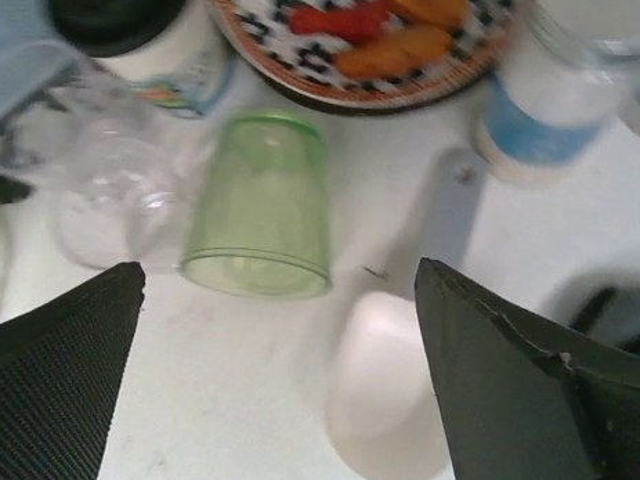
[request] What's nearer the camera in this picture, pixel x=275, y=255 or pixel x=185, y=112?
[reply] Pixel x=275, y=255
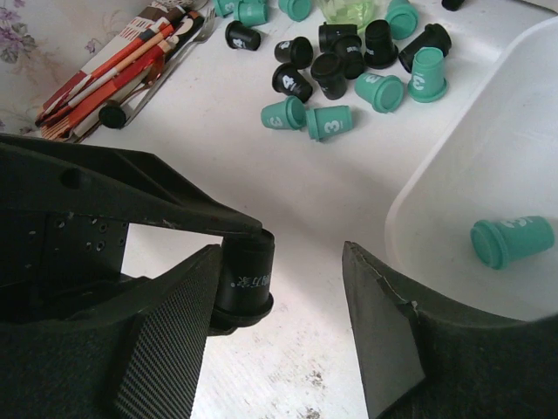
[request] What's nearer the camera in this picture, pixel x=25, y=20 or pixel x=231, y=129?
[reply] Pixel x=231, y=129
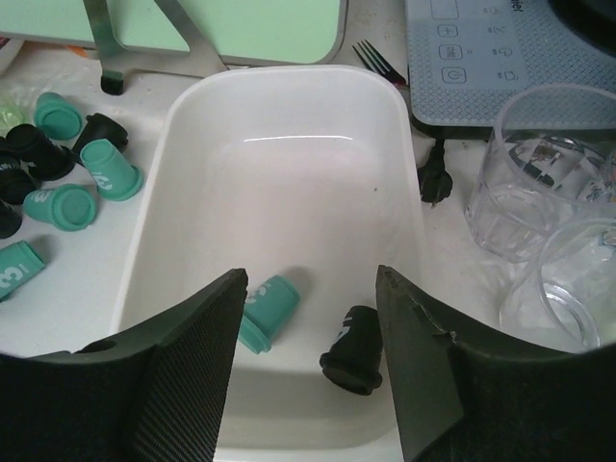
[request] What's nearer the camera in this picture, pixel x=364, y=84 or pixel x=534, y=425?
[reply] Pixel x=534, y=425
